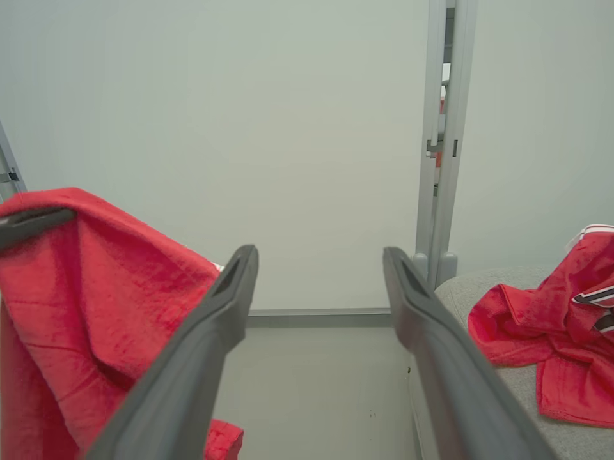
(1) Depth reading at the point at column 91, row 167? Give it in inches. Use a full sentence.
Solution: Looking through the camera, the point at column 91, row 167 is about 27.6 inches away.
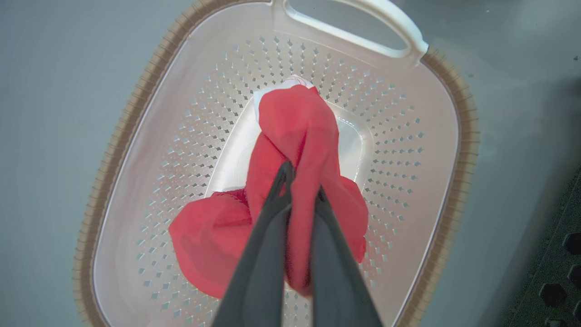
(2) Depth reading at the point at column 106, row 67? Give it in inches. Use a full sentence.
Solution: Looking through the camera, the point at column 106, row 67 is about 11.7 inches away.
